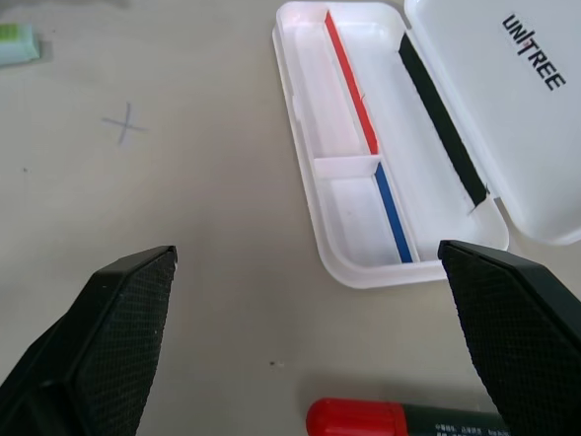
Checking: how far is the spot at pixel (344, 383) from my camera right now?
0.165 m
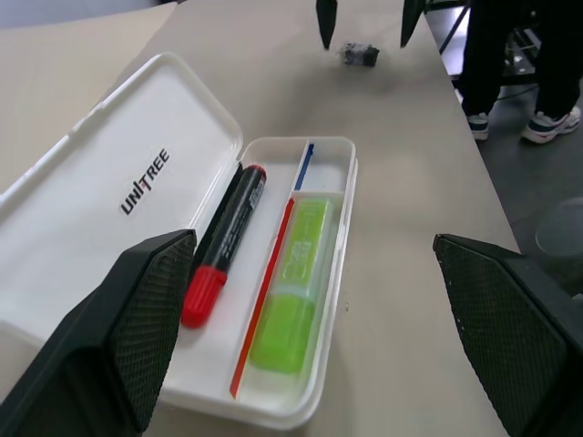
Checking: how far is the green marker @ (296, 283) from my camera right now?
0.197 m
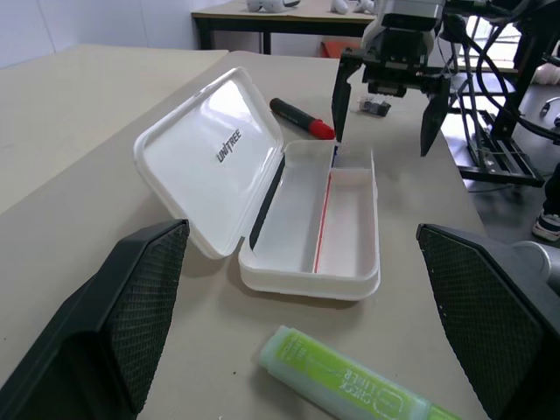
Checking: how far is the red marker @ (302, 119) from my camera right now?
0.411 m
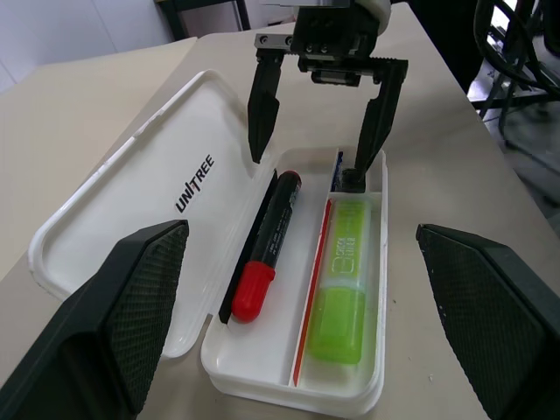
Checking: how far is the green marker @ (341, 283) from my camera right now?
0.190 m
